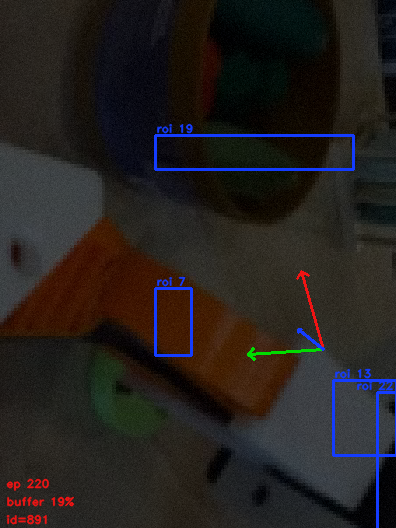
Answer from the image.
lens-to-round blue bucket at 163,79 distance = 11.3 in
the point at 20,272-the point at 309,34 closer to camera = the point at 20,272
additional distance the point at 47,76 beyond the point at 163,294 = 7.3 in
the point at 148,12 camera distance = 11.7 in
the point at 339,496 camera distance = 6.9 in
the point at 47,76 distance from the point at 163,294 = 8.8 in
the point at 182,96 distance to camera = 11.0 in
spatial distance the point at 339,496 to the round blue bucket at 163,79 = 7.7 in
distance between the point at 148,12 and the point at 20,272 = 7.2 in
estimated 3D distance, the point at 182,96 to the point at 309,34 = 4.3 in
